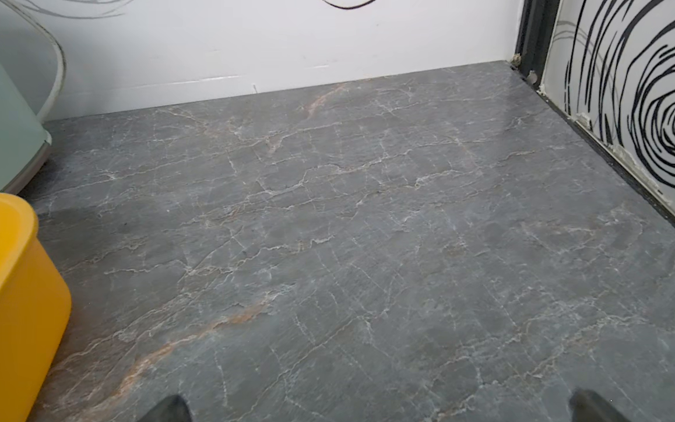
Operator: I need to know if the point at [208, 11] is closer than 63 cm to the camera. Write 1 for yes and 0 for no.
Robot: 1
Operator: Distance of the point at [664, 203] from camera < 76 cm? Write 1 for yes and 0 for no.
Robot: 1
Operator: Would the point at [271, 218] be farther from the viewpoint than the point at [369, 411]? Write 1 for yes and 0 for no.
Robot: 1
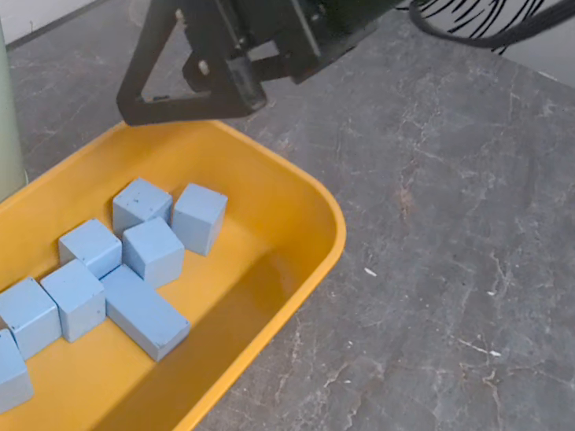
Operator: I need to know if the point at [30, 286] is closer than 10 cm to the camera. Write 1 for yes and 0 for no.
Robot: 0
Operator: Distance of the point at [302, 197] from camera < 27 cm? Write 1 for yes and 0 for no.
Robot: 0
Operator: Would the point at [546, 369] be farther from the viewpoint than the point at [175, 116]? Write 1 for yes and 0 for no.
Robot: 1
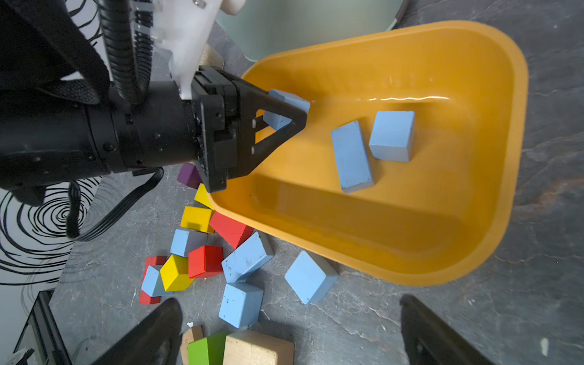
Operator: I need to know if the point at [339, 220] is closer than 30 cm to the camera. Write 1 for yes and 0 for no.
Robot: 1
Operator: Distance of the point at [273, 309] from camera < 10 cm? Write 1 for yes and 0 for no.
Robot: 0
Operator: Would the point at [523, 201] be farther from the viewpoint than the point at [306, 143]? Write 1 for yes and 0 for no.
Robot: 0
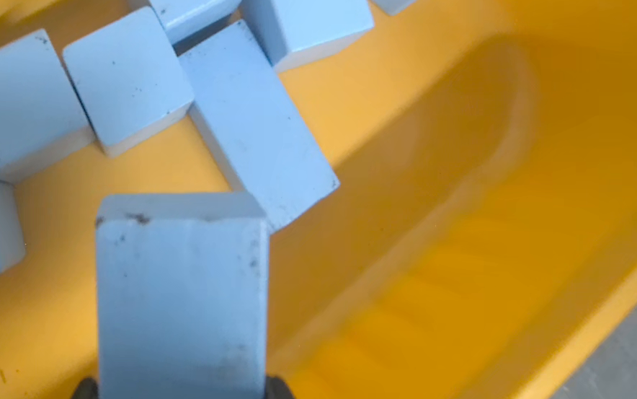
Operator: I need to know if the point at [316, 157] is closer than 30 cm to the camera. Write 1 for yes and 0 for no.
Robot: 1
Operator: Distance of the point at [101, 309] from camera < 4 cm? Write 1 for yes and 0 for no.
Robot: 0
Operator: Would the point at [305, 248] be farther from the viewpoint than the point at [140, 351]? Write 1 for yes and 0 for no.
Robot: 1
